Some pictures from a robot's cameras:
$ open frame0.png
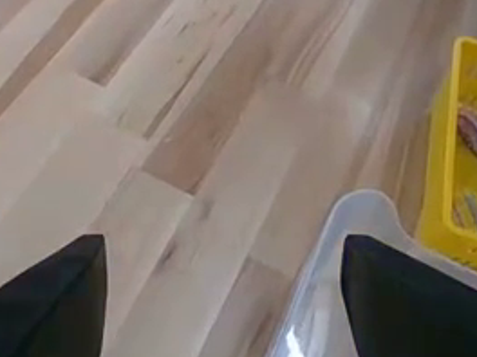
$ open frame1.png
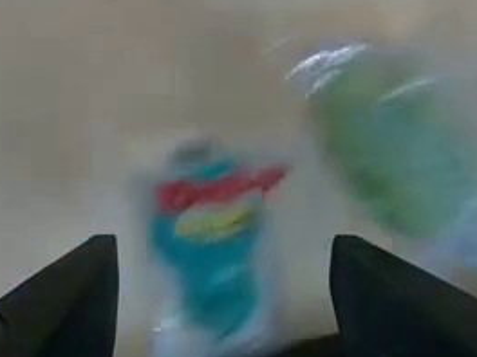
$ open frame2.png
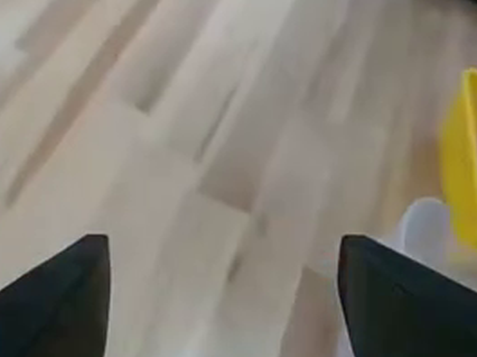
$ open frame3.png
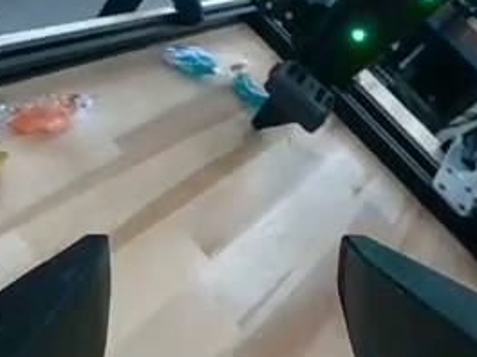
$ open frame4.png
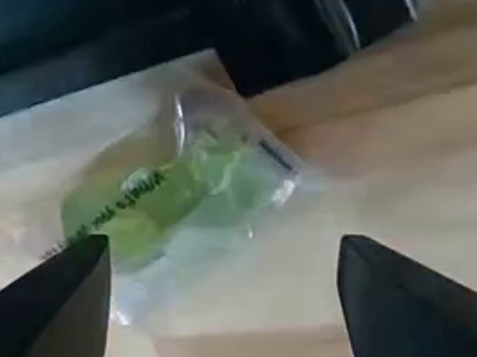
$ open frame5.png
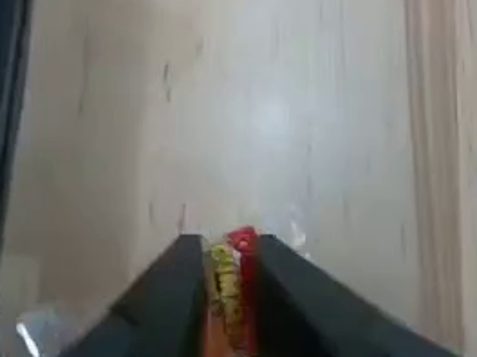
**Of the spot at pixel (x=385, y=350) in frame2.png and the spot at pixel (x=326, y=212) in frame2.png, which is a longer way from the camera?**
I'd go with the spot at pixel (x=326, y=212) in frame2.png.

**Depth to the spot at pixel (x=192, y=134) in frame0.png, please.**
About 38.3 cm.

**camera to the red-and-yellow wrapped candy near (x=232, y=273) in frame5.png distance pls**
10.6 cm from the camera.

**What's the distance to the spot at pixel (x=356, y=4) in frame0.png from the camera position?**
About 48.2 cm from the camera.

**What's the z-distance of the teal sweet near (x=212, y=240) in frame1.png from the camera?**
Maybe 14.1 cm.

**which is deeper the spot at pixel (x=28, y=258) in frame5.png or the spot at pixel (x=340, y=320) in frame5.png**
The spot at pixel (x=28, y=258) in frame5.png is further.

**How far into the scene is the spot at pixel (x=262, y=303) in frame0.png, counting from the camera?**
I'd estimate 33.3 cm.

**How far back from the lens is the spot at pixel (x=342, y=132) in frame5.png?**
About 12.5 cm.

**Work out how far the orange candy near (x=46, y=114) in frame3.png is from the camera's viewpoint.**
Roughly 38.4 cm from the viewpoint.

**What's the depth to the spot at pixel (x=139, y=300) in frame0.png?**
About 31.9 cm.

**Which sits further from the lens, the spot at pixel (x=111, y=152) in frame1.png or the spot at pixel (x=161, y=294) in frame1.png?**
The spot at pixel (x=161, y=294) in frame1.png sits farther back.

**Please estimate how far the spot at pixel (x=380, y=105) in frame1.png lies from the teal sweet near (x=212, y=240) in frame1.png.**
5.0 cm

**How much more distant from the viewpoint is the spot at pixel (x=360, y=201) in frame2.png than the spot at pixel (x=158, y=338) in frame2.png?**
About 10.2 cm.

